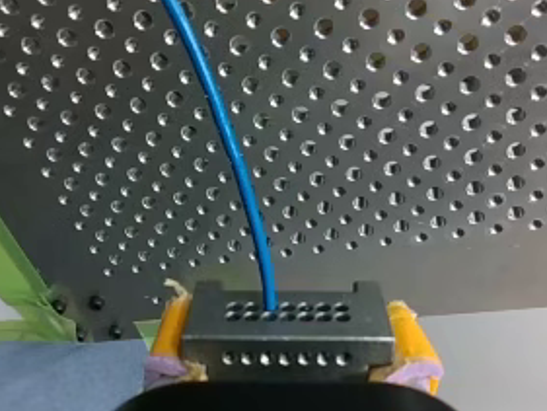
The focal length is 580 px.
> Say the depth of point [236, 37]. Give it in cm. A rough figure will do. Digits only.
27
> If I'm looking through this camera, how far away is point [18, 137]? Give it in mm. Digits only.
323
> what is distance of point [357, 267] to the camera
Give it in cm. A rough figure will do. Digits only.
35
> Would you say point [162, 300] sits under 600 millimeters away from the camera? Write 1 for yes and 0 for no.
1
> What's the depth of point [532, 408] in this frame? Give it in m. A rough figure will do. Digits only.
0.43
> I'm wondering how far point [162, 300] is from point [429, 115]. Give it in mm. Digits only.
215
